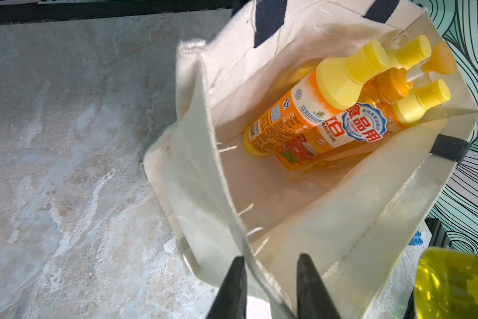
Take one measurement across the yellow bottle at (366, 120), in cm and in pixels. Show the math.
True size ~ 22.1 cm
Edge pixels: (288, 169), (419, 88)
Size in the image = sqrt((419 - 288)**2 + (169 - 88)**2) = 154 px
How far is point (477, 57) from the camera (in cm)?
46.3
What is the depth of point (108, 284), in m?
0.234
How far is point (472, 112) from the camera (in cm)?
26.2
